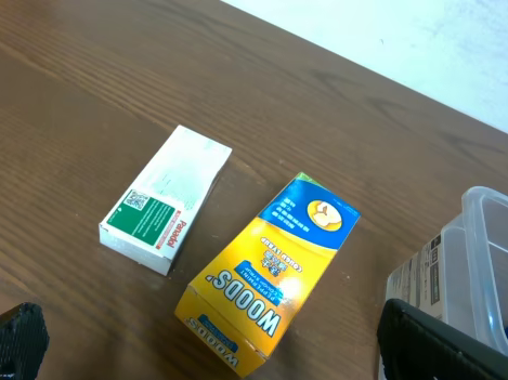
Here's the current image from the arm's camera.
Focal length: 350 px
Camera-to-container located at (486,250) range? No need to be exact.
19 cm
Figure out whether the yellow box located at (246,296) lies left or right of the hand.
Right
If I wanted my jaws lined up with the container located at (486,250), how far would I slide sideways? No need to be exact.
Right by 15 cm
Along the approach vector, what's the offset from the TCP to the yellow box? No need to be exact.
8 cm
